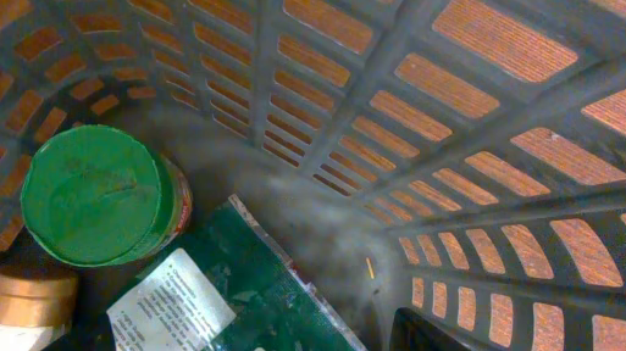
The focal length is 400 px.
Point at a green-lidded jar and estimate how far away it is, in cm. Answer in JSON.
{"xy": [105, 194], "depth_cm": 17.7}
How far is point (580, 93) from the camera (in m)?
0.078
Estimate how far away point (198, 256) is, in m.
0.224
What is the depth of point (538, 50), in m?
0.074
